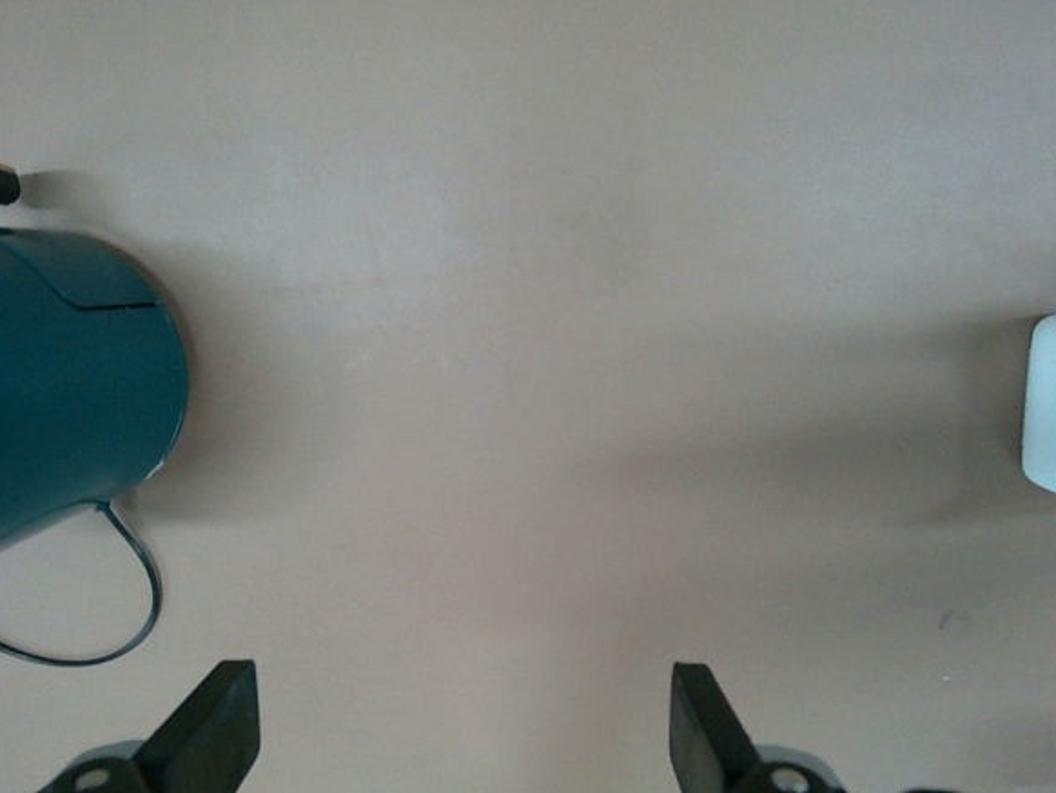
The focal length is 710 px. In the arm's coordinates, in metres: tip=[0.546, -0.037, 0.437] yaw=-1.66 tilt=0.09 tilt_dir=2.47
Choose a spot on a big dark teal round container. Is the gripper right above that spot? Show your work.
Big dark teal round container: at (53, 352)
Where the gripper would land: (522, 431)
Offset right in the picture ≈ -0.293 m
Offset up in the picture ≈ 0.079 m
Picture right, in the arm's axes = (cos(yaw), sin(yaw)) = (cos(-1.66), sin(-1.66)) = (-0.089, -0.996)
Picture up, in the arm's axes = (-sin(yaw), cos(yaw)) = (0.996, -0.089)
Move = offset right × picture right + offset up × picture up = -0.293 × (-0.089, -0.996) + 0.079 × (0.996, -0.089) = (0.105, 0.285) m
Goal = tip + move = (0.546, -0.037) + (0.105, 0.285) = (0.651, 0.248) m
Length of the move = √(0.105² + 0.285²) = 0.304 m
Lined up (within 0.02 m)? 0.304 ≥ 0.02, so no
